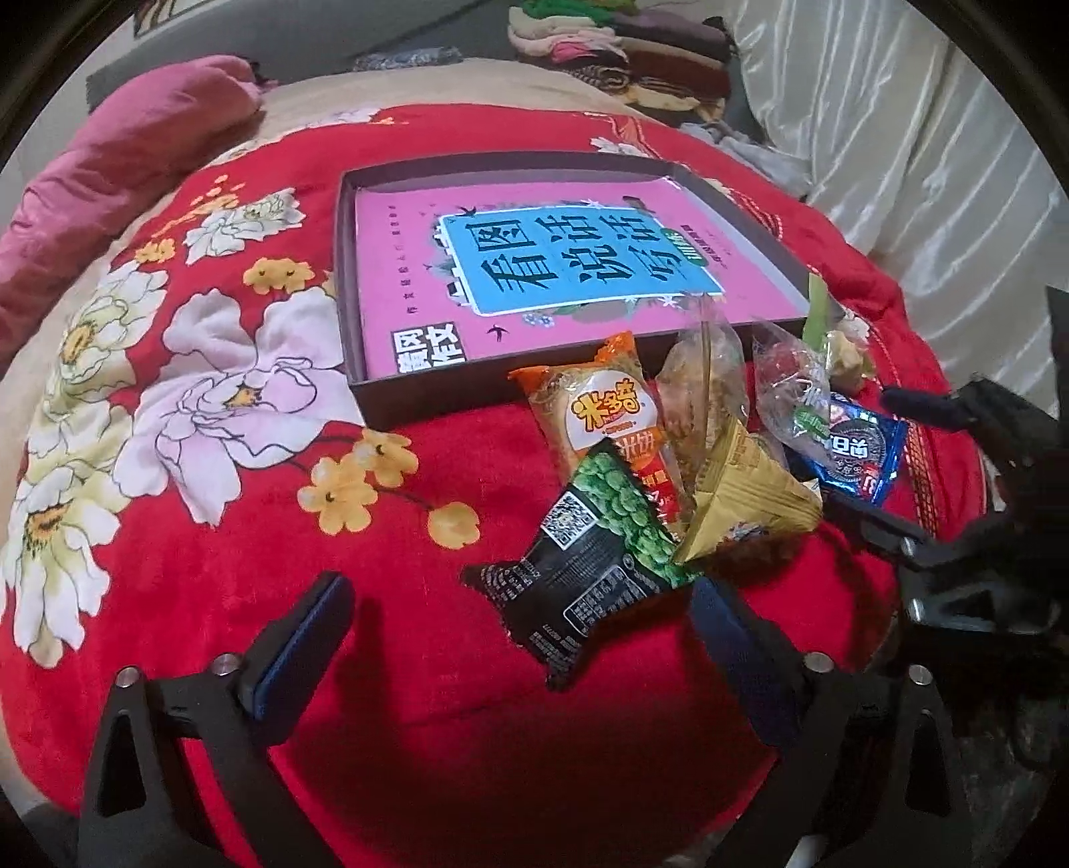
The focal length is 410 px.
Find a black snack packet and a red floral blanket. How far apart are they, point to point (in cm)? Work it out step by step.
Black snack packet: pixel (599, 555), depth ≈ 11.2 cm
Red floral blanket: pixel (202, 468), depth ≈ 12.6 cm
Difference in the image plane ≈ 15.1 cm
Depth difference = 12.6 - 11.2 = 1.4 cm
Total distance = sqrt(difference in the image plane^2 + depth difference^2) = sqrt(15.1^2 + 1.4^2) = 15.2 cm
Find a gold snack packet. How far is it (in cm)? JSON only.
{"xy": [743, 495], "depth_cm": 9.9}
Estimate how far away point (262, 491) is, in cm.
12.6
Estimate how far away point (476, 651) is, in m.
0.122
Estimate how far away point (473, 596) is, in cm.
13.1
